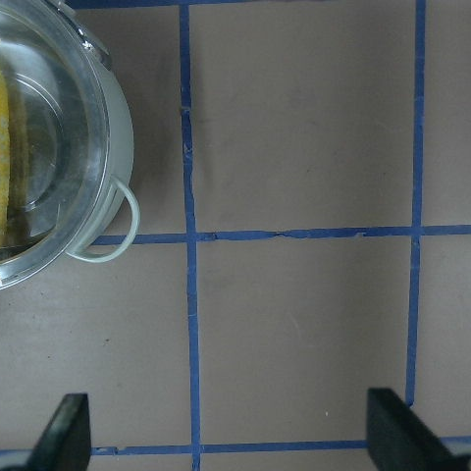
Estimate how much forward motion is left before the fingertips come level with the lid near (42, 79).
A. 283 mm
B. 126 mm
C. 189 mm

A

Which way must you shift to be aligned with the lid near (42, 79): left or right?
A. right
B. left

B

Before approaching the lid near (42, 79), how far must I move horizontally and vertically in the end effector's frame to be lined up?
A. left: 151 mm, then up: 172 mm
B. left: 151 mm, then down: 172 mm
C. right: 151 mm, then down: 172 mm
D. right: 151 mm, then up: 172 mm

A

